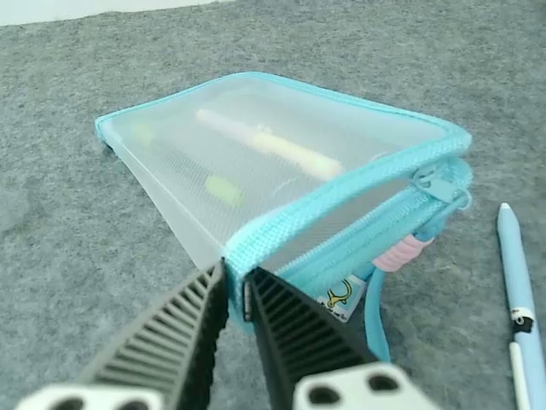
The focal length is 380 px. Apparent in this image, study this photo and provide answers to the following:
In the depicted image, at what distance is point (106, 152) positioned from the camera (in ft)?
0.82

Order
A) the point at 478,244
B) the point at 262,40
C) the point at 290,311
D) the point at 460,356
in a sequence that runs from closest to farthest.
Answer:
the point at 290,311, the point at 460,356, the point at 478,244, the point at 262,40

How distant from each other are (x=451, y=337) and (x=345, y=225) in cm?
9.0

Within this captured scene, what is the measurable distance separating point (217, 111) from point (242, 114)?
0.02 meters

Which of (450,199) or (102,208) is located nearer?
(450,199)

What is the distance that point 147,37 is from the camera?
0.31 metres

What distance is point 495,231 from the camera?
209mm

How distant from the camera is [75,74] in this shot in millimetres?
291

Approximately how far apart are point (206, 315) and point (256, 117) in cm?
15.0

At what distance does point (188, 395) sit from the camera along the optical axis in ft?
0.26

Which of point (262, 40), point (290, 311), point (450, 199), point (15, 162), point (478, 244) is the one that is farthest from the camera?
point (262, 40)

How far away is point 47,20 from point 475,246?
1.207 ft

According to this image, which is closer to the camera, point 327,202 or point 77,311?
point 327,202

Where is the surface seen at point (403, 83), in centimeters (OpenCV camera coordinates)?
(9.2, -8.6, 26.8)

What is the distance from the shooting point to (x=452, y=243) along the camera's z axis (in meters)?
0.21

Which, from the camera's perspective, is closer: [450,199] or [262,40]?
[450,199]

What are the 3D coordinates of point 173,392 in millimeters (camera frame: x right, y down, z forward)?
(-19, 35, 74)

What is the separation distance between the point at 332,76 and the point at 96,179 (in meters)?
0.17

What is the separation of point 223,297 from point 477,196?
0.559ft

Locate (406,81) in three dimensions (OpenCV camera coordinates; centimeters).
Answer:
(9.4, -8.7, 26.9)

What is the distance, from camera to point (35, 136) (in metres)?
0.26

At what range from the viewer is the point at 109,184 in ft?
0.78

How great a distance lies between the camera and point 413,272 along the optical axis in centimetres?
20.0
